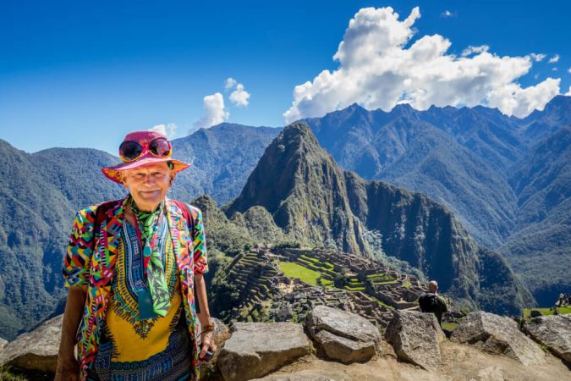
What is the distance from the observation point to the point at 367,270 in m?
60.9

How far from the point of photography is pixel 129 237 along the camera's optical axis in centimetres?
259

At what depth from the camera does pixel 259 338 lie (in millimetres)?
4676

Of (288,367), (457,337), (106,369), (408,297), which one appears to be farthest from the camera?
(408,297)

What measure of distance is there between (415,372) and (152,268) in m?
3.89

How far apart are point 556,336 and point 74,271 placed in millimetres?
6851

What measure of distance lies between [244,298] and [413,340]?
157ft

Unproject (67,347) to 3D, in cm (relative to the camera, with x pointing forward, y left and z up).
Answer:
(251, 169, -122)

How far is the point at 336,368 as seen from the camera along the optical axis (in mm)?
4336

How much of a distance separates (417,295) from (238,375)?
48972 millimetres

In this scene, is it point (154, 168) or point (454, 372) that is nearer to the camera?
point (154, 168)

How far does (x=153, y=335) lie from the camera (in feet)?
8.50

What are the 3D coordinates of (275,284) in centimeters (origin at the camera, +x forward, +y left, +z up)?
(4850, 152, -1400)

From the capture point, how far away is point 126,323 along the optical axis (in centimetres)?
249

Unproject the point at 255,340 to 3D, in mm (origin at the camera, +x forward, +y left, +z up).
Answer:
(4590, 420, -2129)

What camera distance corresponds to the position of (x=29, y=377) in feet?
13.9

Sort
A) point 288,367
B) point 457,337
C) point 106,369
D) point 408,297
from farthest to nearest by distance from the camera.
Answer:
point 408,297 > point 457,337 > point 288,367 > point 106,369

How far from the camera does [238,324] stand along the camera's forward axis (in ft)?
17.1

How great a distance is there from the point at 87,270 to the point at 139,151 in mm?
1022

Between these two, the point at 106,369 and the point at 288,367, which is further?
the point at 288,367

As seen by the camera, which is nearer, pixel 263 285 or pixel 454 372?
pixel 454 372

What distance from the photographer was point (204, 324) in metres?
3.25

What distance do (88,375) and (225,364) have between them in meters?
2.01
